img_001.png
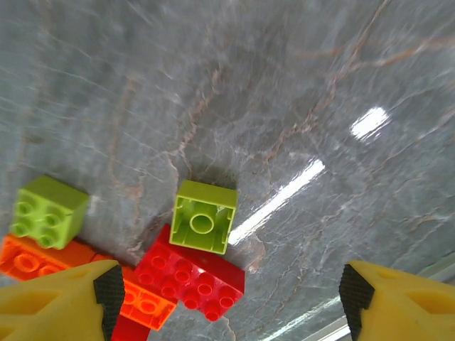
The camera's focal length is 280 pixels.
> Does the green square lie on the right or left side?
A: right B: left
B
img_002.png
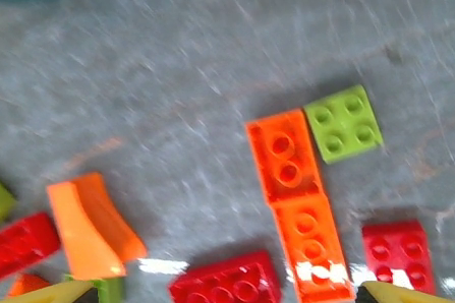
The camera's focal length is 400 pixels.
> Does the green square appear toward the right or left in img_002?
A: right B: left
A
